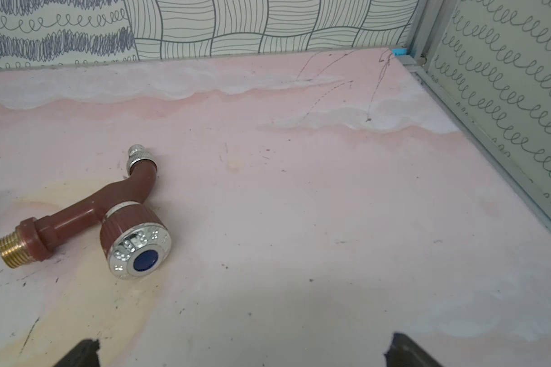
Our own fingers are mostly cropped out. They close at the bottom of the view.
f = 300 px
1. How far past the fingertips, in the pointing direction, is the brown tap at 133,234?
Roughly 8.0 centimeters.
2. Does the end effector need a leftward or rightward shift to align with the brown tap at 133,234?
Hmm, left.
